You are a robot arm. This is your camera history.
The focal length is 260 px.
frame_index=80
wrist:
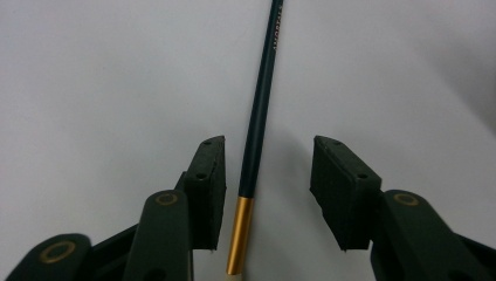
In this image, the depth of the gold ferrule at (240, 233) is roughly 11.9cm.
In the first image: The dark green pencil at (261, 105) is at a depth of 12.3cm.
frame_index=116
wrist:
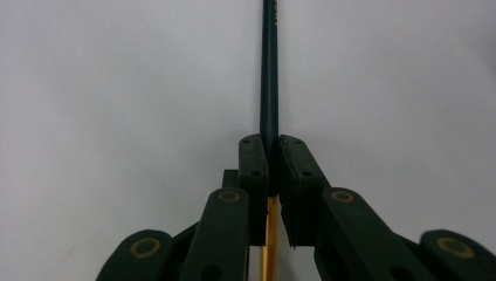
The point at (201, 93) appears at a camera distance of 11.2cm.
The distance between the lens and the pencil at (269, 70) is 10.5cm.
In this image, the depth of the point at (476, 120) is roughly 10.9cm.
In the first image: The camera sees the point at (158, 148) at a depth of 12.6cm.
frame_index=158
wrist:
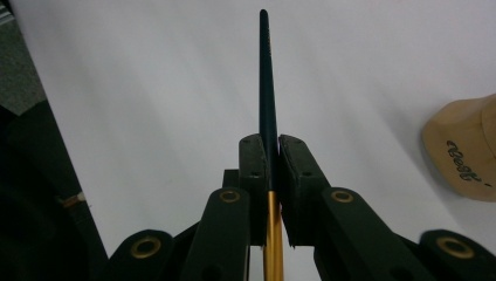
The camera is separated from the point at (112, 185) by 22.3cm.
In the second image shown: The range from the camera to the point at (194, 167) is 11.2cm.
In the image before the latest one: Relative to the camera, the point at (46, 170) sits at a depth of 11.4cm.
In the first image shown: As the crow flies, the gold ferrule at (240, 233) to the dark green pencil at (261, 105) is 6.1cm.
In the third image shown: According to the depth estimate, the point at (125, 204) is 21.9cm from the camera.
